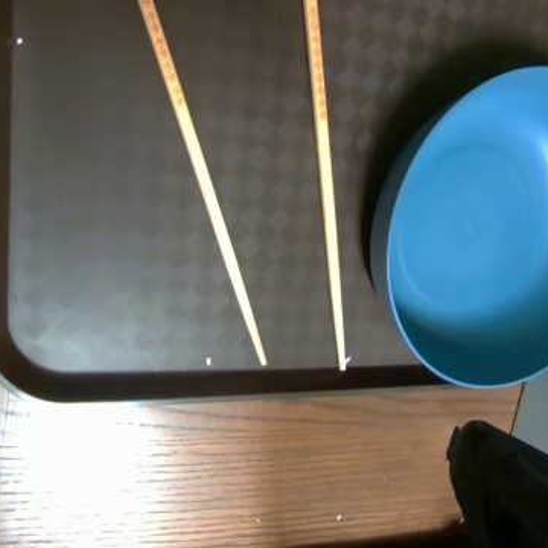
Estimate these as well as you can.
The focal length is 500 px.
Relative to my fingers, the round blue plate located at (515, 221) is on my right.
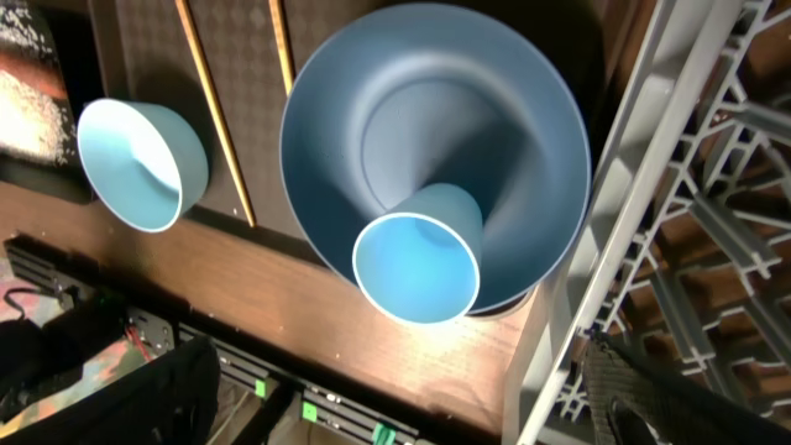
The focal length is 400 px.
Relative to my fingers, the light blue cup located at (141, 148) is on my left.
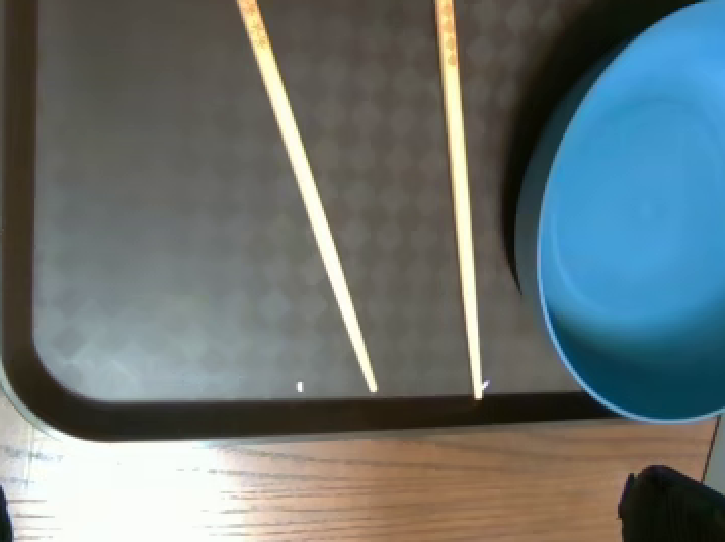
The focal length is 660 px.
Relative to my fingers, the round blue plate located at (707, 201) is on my right.
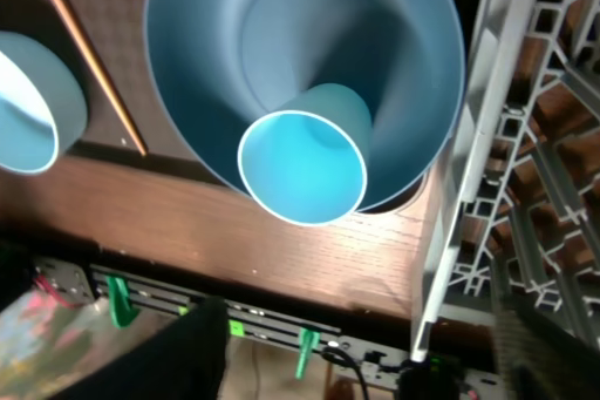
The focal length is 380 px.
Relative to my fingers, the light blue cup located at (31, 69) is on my left.
